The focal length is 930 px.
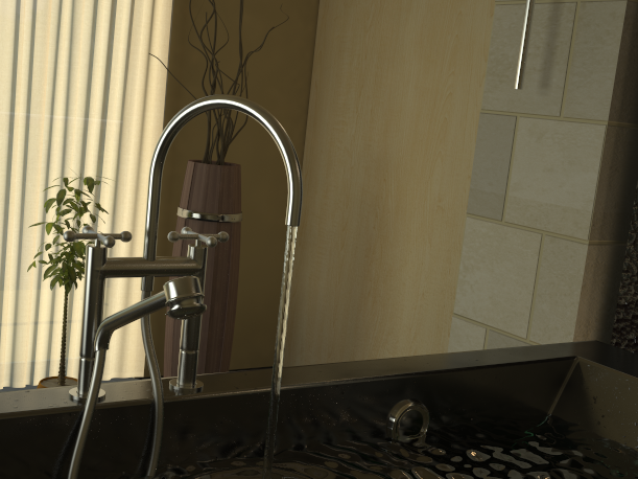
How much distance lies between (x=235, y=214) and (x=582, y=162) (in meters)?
1.14

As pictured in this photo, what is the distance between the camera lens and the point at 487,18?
319cm

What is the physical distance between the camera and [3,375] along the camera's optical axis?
3.47 m

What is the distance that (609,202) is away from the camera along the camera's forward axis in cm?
245

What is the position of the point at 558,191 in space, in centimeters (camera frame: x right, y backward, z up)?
(64, -251, 13)

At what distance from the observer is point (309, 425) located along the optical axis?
155 centimetres

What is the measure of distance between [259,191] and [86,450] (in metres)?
2.74

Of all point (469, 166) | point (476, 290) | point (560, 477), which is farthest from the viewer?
point (469, 166)

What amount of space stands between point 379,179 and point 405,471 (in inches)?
88.9

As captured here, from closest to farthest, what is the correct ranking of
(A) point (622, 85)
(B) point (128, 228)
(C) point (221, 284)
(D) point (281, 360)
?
(D) point (281, 360) < (A) point (622, 85) < (C) point (221, 284) < (B) point (128, 228)

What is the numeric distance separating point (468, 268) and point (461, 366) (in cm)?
107

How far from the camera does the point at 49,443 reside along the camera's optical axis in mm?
1292

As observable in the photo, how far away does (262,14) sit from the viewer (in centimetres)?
387

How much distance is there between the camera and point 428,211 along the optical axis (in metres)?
3.43

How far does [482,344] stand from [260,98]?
1.67 m

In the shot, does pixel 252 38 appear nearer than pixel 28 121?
No

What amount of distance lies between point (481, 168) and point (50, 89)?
164 centimetres

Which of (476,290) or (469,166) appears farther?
(469,166)

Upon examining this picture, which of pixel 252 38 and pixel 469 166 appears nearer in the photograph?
pixel 469 166

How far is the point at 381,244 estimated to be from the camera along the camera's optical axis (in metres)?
3.65

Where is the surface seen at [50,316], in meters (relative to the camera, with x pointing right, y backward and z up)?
(-1.03, -3.54, -0.30)

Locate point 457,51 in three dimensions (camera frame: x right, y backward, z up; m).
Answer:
(0.49, -3.30, 0.66)

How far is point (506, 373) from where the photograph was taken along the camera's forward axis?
5.93 ft
